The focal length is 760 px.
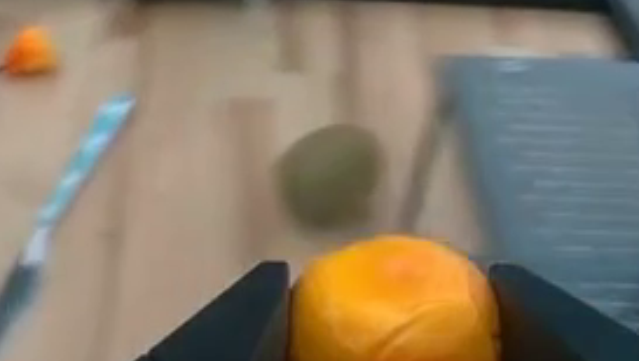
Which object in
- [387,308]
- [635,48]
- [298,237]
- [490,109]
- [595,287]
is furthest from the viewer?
[635,48]

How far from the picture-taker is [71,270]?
1.401 ft

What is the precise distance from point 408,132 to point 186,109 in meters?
0.156

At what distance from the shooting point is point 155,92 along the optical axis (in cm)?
53.7

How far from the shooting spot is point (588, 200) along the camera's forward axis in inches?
11.34

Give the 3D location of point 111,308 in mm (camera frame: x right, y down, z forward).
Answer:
(-112, 69, 414)

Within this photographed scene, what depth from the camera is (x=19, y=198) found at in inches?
18.08

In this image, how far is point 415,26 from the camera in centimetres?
62.4

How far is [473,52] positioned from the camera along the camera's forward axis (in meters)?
0.608

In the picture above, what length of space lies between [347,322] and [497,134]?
0.739 feet

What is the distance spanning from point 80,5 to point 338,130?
26.6cm

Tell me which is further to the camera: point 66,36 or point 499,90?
point 66,36

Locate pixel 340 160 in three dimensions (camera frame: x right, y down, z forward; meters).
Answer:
(0.013, -0.012, 0.447)

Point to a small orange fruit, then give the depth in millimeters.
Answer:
[392, 338], 96 millimeters

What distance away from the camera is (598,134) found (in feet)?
1.035

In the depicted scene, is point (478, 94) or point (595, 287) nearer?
point (595, 287)

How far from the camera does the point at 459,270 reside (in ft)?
0.343

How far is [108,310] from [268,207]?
115mm
